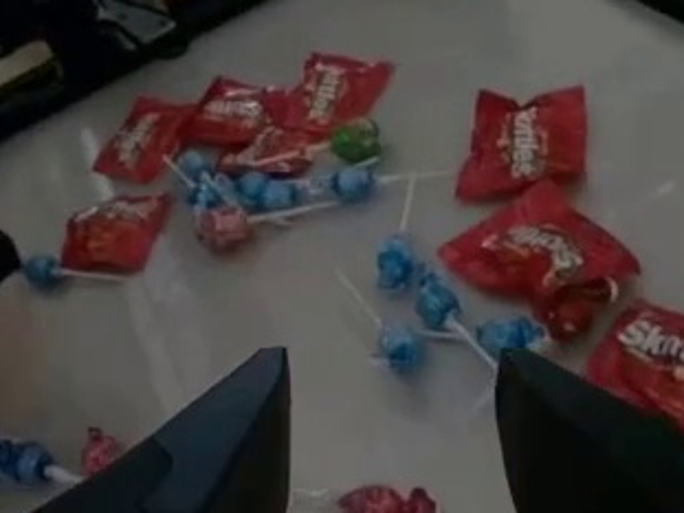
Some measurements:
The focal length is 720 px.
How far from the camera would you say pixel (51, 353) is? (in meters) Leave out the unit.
0.438

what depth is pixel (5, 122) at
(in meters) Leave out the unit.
0.633

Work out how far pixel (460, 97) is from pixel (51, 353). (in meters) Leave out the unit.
0.310

